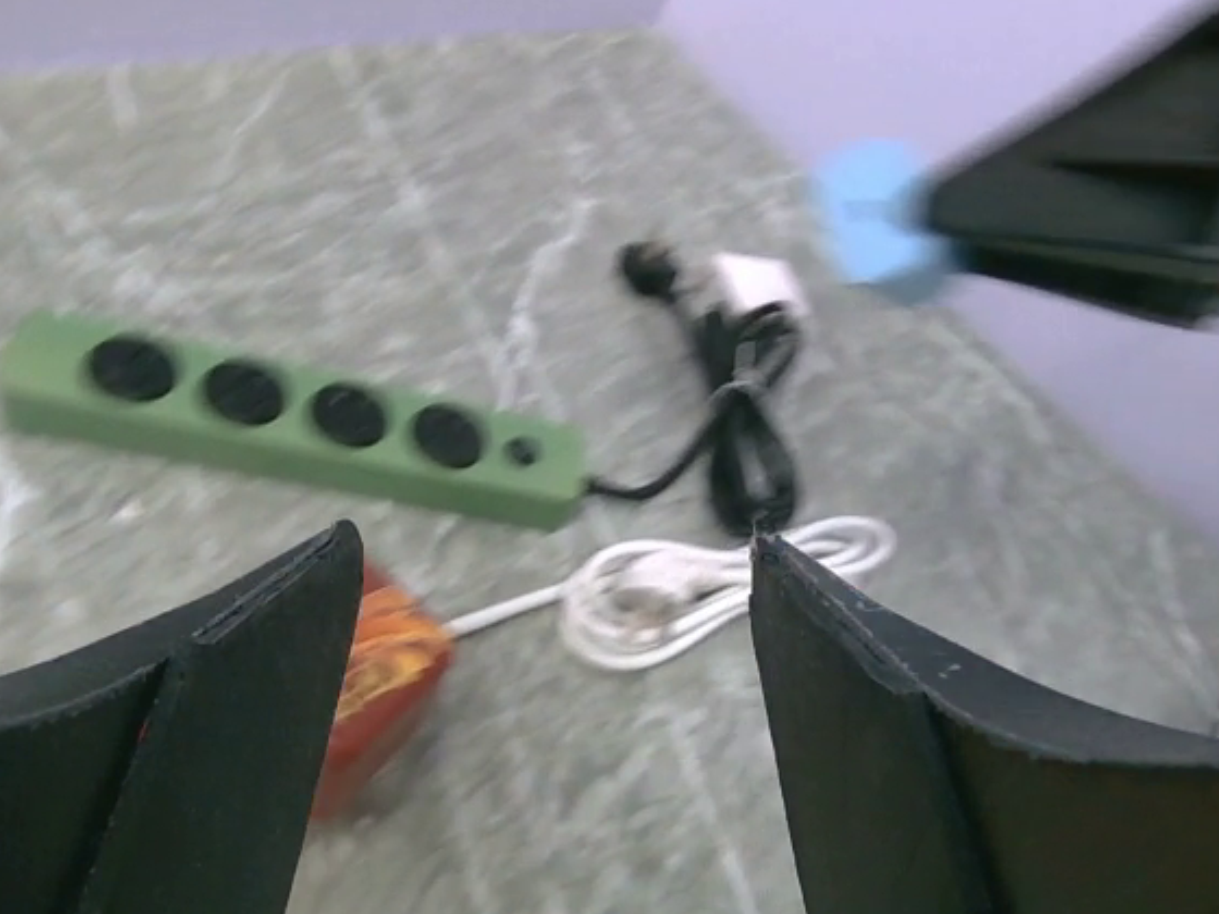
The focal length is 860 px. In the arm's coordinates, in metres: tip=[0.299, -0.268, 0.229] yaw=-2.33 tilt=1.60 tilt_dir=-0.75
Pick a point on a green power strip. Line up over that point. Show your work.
Green power strip: pixel (79, 379)
Going straight down, the gripper lands at: (360, 872)
Gap right in the image ≈ -0.149 m
Gap up in the image ≈ 0.160 m
Image right, in the arm's axes = (cos(yaw), sin(yaw)) = (cos(-2.33), sin(-2.33)) = (-0.688, -0.725)
Image up, in the arm's axes = (-sin(yaw), cos(yaw)) = (0.725, -0.688)
Move = gap right × image right + gap up × image up = -0.149 × (-0.688, -0.725) + 0.160 × (0.725, -0.688) = (0.219, -0.002) m
Goal = tip + move = (0.299, -0.268) + (0.219, -0.002) = (0.518, -0.270) m
Length of the move = √(0.219² + (-0.002)²) = 0.219 m
Already lined up (within 0.02 m)? 0.219 ≥ 0.02, so no
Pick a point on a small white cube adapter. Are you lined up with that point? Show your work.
Small white cube adapter: pixel (752, 281)
Going straight down, the gripper lands at: (360, 872)
Gap right in the image ≈ 0.179 m
Gap up in the image ≈ 0.363 m
Image right, in the arm's axes = (cos(yaw), sin(yaw)) = (cos(-2.33), sin(-2.33)) = (-0.688, -0.725)
Image up, in the arm's axes = (-sin(yaw), cos(yaw)) = (0.725, -0.688)
Move = gap right × image right + gap up × image up = 0.179 × (-0.688, -0.725) + 0.363 × (0.725, -0.688) = (0.140, -0.380) m
Goal = tip + move = (0.299, -0.268) + (0.140, -0.380) = (0.439, -0.648) m
Length of the move = √(0.140² + (-0.380)²) = 0.405 m
Lined up (within 0.02 m)? 0.405 ≥ 0.02, so no
